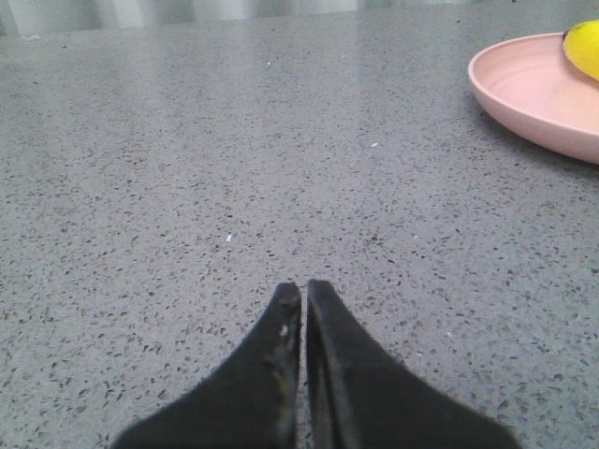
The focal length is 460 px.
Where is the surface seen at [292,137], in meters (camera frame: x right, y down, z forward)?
(-0.005, -0.046, 0.310)

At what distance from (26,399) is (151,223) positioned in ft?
0.33

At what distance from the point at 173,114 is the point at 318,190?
16.1cm

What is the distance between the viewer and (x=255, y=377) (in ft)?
0.23

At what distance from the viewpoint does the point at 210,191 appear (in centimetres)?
25.8

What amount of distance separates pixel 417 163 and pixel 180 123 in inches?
6.94

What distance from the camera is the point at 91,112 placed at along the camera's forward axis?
0.37 metres

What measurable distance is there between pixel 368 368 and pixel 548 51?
367 mm

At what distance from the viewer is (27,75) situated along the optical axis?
1.538ft

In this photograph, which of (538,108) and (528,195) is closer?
(528,195)

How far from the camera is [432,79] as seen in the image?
0.38 m

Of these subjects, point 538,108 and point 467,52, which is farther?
point 467,52

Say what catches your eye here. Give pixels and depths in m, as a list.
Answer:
- pink plate [524,94]: 0.330 m
- banana [585,48]: 0.324 m
- speckled grey stone table [188,187]: 0.264 m

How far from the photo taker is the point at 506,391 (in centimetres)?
14.7

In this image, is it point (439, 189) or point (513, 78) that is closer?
point (439, 189)

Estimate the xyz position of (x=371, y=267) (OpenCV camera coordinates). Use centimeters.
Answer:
(3.1, 2.6, 19.9)

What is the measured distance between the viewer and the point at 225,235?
224 mm

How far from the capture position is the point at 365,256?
0.20 m
